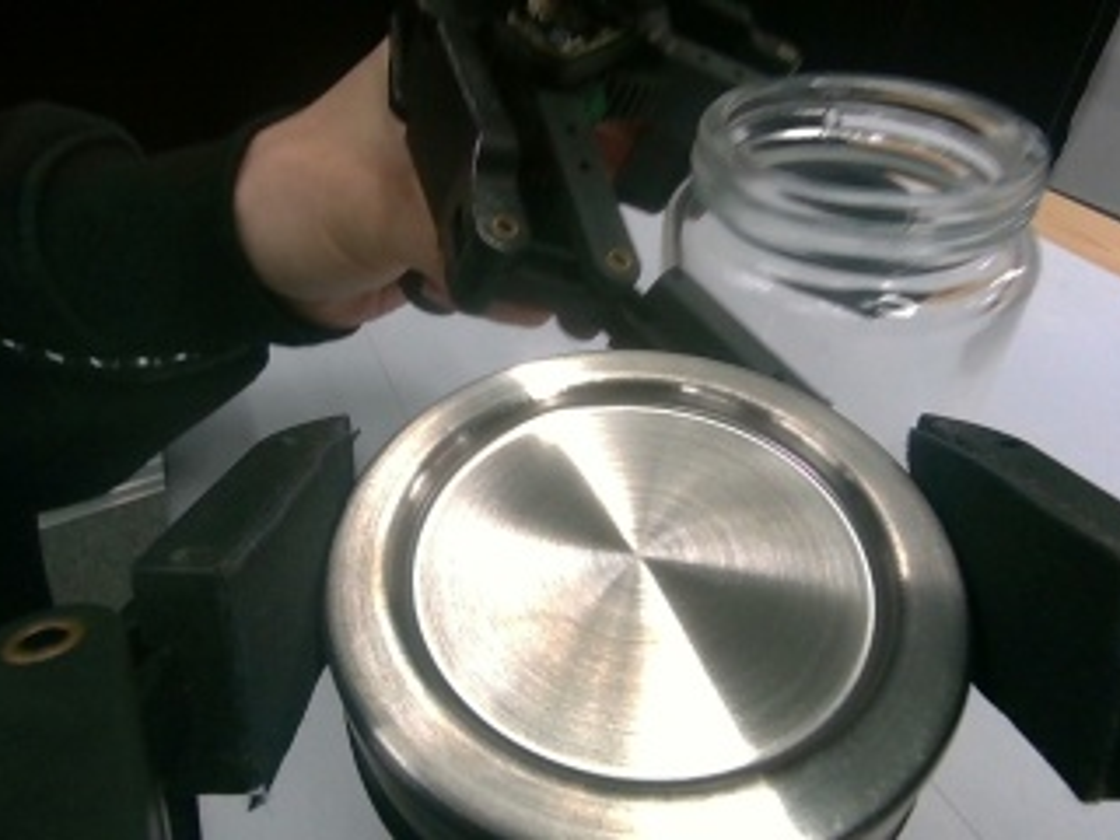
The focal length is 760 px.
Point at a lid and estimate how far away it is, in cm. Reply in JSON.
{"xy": [645, 561], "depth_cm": 7.9}
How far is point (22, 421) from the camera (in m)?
0.253
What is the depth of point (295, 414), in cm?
35.7
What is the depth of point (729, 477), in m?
0.086
